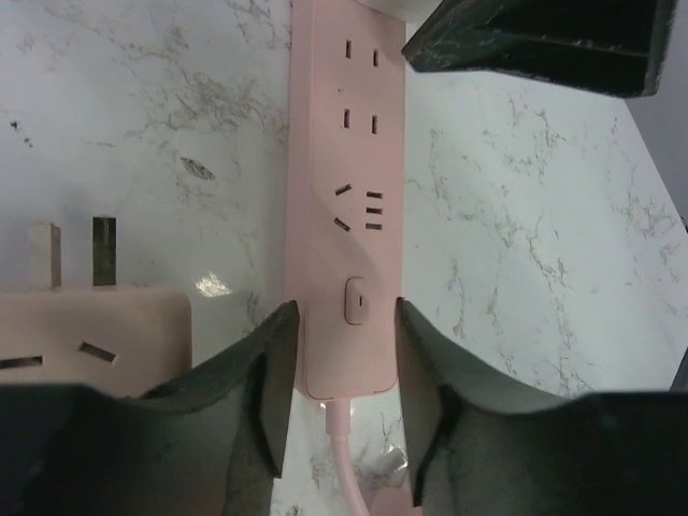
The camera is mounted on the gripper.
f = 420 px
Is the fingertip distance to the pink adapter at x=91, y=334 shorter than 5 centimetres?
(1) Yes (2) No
2
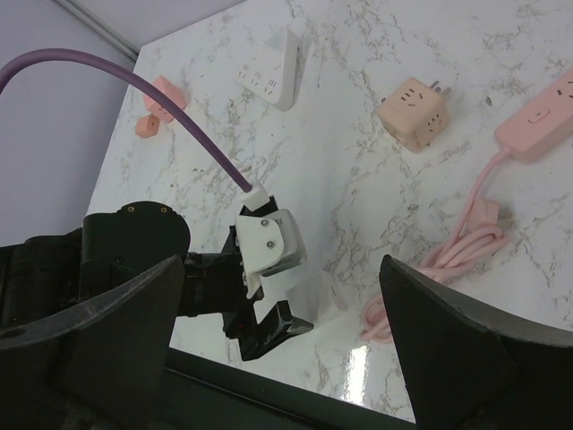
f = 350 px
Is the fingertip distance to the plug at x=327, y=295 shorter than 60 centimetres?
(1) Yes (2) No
1
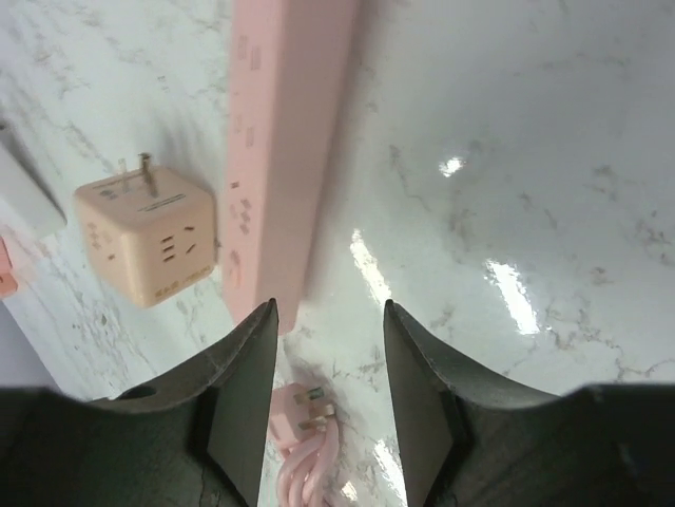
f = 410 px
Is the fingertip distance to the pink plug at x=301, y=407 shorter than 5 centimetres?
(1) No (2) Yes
1
